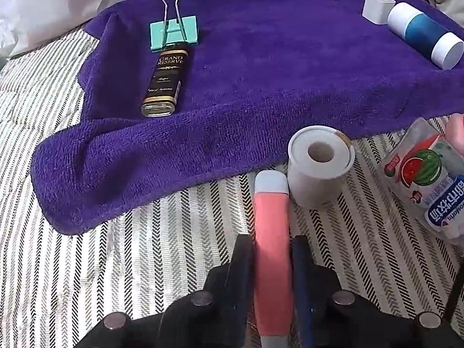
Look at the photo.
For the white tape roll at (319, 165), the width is 27 mm.
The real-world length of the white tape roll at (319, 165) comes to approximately 40 mm.
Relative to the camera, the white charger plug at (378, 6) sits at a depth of 241 mm.
